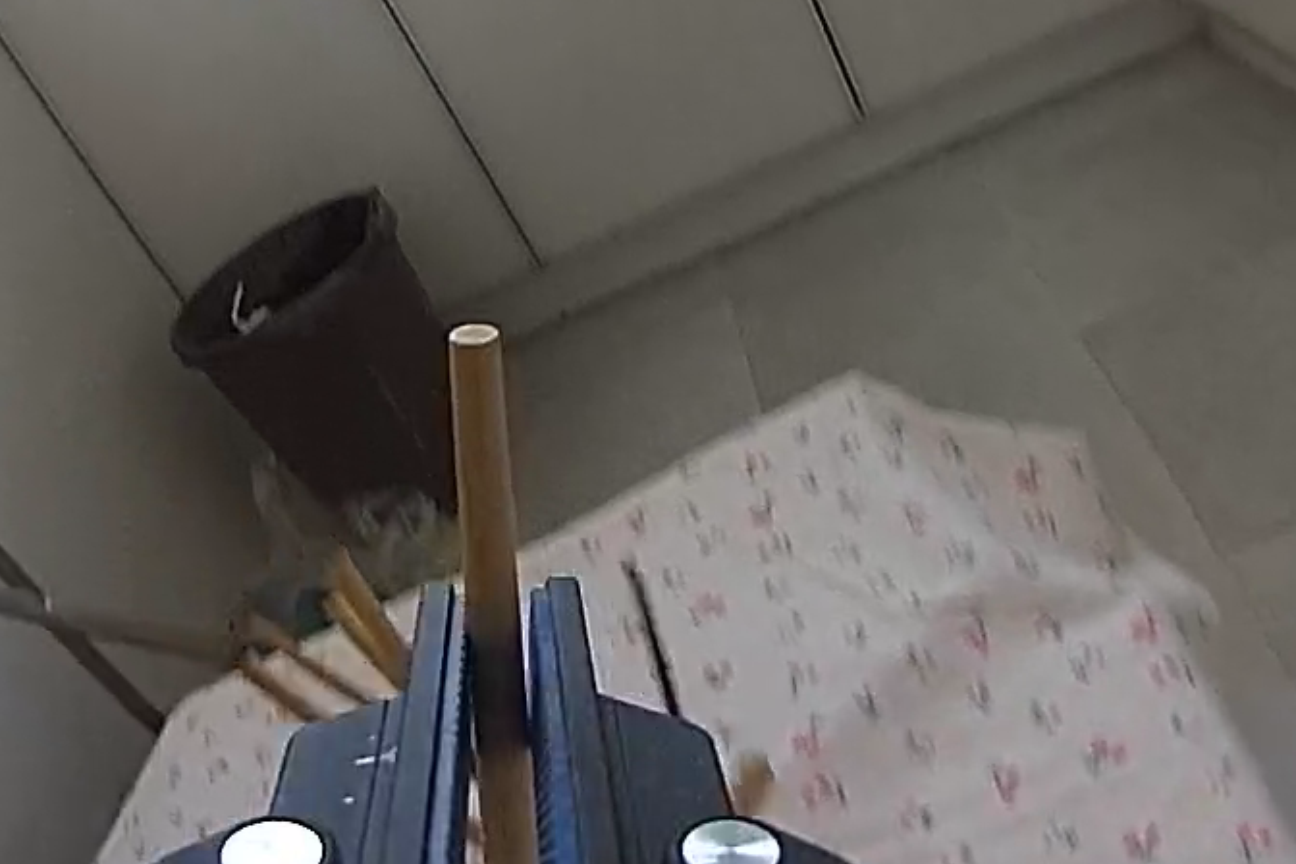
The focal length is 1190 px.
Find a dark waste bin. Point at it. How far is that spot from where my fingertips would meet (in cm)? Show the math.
Where the fingertips would meet: at (509, 660), depth ≈ 12.9 cm
Dark waste bin: at (323, 340), depth ≈ 107.6 cm
Ahead = object depth - fingertip depth = 107.6 - 12.9 = 94.7 cm
Right of the fingertips ≈ -16.2 cm
Down from the fingertips ≈ -2.9 cm
Distance = √(ahead² + right² + down²) = √(94.7² + (-16.2)² + (-2.9)²) = 96.1 cm
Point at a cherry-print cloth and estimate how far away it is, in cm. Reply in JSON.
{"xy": [901, 602], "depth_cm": 50.1}
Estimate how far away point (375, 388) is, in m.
1.12
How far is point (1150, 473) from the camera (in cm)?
79.9
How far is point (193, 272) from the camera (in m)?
1.36
